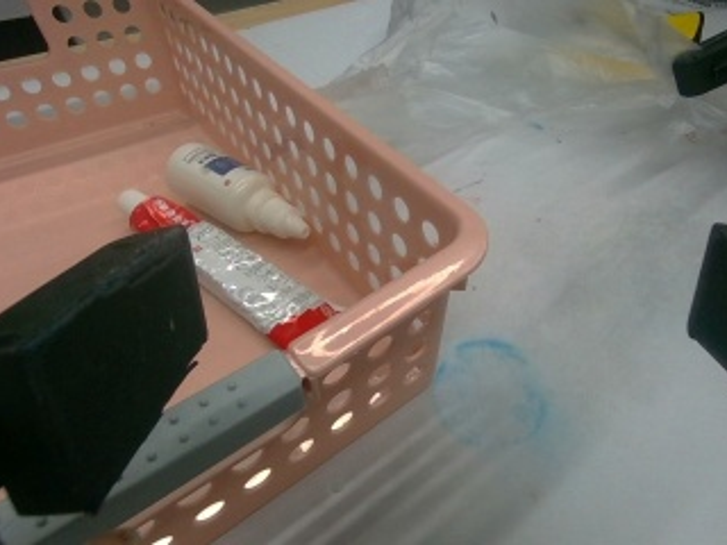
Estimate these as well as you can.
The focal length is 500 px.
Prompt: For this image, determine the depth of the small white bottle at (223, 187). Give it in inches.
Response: 9.2 inches.

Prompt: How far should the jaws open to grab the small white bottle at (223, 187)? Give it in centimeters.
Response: 2.7 centimeters.

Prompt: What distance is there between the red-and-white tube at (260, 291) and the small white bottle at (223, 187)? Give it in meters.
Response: 0.059 meters.

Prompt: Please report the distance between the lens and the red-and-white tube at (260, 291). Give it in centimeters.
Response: 21.1 centimeters.

